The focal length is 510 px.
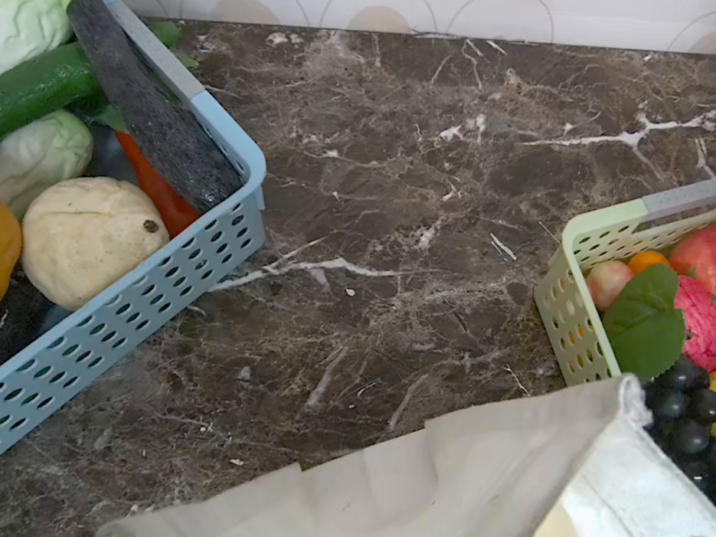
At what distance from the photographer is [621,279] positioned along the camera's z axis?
1.079 feet

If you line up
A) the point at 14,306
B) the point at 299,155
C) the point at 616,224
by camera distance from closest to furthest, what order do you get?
the point at 616,224
the point at 14,306
the point at 299,155

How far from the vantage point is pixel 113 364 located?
339 millimetres

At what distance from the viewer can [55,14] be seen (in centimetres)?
33.9

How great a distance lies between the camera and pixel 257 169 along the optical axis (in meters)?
0.299

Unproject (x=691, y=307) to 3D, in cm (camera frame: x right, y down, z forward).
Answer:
(20.8, 2.3, 28.8)

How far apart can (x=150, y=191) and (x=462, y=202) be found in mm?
211

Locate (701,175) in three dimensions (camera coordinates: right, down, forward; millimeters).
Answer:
(300, -76, 404)

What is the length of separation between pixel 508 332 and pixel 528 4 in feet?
0.919

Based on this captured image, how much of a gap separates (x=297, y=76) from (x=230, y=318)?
0.191m

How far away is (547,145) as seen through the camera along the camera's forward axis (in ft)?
1.348

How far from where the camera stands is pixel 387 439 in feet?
1.062

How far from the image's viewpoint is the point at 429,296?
0.363 metres

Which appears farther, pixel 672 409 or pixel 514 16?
pixel 514 16

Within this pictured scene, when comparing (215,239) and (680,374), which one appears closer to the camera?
(680,374)

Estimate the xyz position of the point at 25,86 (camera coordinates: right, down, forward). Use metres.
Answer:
(-0.179, -0.094, 0.325)

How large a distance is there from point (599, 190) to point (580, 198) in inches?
0.74

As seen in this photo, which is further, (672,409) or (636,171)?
(636,171)

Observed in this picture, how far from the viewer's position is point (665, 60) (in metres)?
0.450

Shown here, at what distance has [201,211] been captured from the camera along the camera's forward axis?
1.052 ft

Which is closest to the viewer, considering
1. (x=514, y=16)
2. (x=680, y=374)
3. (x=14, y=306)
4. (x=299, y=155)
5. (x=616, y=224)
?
(x=680, y=374)

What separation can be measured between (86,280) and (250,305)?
0.314 ft

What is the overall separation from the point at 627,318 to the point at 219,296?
26.1 cm
